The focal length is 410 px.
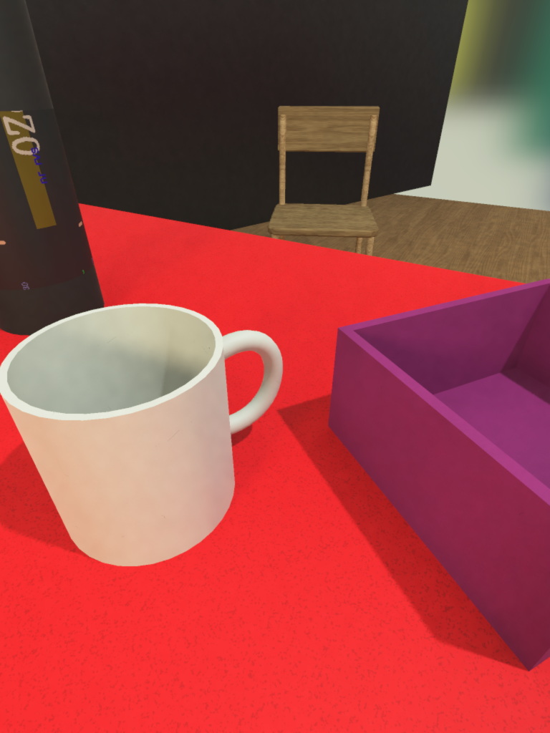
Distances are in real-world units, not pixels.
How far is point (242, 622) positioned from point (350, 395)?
4.40 inches

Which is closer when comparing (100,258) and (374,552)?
(374,552)

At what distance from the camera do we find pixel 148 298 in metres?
0.390

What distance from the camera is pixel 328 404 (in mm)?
260

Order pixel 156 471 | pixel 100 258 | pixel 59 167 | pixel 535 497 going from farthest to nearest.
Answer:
pixel 100 258, pixel 59 167, pixel 156 471, pixel 535 497

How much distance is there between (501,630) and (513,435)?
0.115m

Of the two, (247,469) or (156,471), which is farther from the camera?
(247,469)

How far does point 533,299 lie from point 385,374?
0.476 feet

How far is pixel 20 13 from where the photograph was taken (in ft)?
0.823

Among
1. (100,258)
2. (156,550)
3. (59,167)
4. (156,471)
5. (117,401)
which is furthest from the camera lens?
(100,258)

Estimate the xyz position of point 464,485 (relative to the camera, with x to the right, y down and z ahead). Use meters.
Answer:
(0.069, 0.044, 0.148)

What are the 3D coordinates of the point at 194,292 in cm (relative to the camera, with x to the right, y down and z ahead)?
(-8.0, -7.4, 40.2)

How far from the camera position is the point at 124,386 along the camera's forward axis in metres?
0.212

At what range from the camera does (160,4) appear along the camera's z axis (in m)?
2.233

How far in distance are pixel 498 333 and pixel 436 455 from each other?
0.138 metres

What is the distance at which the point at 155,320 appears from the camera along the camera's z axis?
19.4 centimetres

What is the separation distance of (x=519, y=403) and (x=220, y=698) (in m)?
0.228

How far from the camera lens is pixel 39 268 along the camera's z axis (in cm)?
30.6

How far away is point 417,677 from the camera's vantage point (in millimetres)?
139

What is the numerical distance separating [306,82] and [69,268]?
3405 mm

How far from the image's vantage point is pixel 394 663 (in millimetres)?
143

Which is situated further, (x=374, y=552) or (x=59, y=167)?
(x=59, y=167)

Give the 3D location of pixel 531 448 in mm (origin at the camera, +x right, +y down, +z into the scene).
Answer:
(142, 45, 224)
